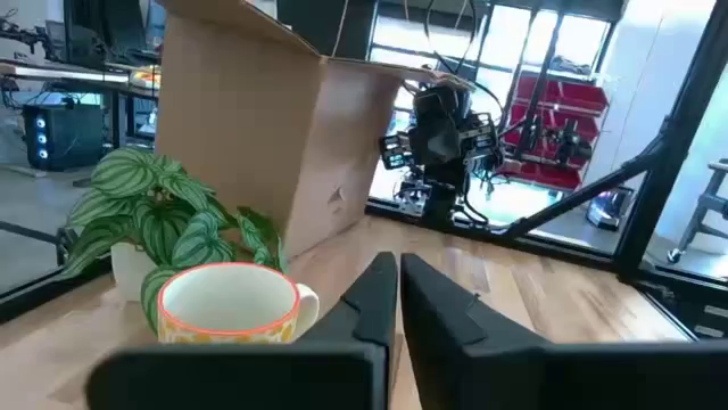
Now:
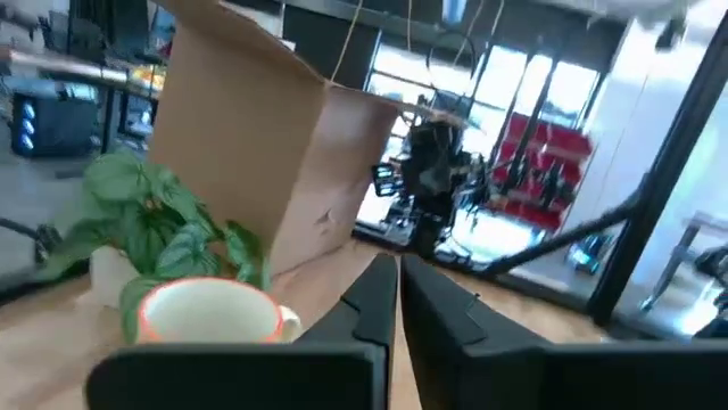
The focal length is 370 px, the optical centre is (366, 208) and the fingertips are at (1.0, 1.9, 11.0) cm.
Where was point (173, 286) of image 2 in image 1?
[188, 275]
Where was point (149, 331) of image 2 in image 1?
[169, 322]
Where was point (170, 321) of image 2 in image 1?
[188, 310]
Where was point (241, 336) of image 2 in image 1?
[258, 319]
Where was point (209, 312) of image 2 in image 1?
[226, 298]
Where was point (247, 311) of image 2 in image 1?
[264, 294]
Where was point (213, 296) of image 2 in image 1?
[228, 282]
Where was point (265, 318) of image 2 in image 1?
[282, 299]
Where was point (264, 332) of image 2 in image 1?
[282, 313]
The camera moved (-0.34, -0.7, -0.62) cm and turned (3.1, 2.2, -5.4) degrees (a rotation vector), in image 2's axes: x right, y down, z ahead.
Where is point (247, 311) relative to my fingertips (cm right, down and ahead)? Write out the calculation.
Same point in image 1: (264, 294)
Lens distortion: small
Without the rotation = (264, 294) rotated by (-3.1, -2.2, 5.4) degrees = (238, 306)
Parallax in x = 238 - 247 = -9 px, too small to triangulate
Estimated depth ~ 27.0 cm
Right of the camera = (x - centre x) * depth / focal length = (247 - 366) * 27.0 / 370 = -8.7 cm
Down from the camera = (y - centre y) * depth / focal length = (311 - 208) * 27.0 / 370 = 7.5 cm
From the fingertips = (right, down, depth) - fingertips = (-8.7, 7.5, 27.0) - (1.0, 1.9, 11.0) = (-9.7, 5.6, 16.0) cm
Between the fingers? no
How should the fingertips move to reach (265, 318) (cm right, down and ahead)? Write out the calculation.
Same point in image 1: (282, 299)
Lens distortion: small
Without the rotation = (282, 299) rotated by (-3.1, -2.2, 5.4) degrees = (256, 312)
Parallax in x = 256 - 265 = -9 px, too small to triangulate
Estimated depth ~ 26.1 cm
Right of the camera = (x - centre x) * depth / focal length = (265 - 366) * 26.1 / 370 = -7.1 cm
Down from the camera = (y - centre y) * depth / focal length = (318 - 208) * 26.1 / 370 = 7.8 cm
From the fingertips = (right, down, depth) - fingertips = (-7.1, 7.8, 26.1) - (1.0, 1.9, 11.0) = (-8.1, 5.9, 15.1) cm
Between the fingers? no
